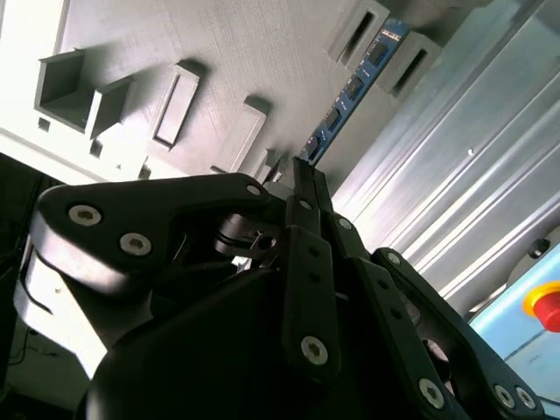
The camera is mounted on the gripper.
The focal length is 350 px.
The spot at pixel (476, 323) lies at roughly 27.7 centimetres from the camera.
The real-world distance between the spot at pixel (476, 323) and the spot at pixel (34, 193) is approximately 128.5 centimetres.
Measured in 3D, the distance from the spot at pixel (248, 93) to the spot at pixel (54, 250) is 18.0 centimetres.
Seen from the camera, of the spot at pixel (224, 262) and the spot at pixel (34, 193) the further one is the spot at pixel (34, 193).
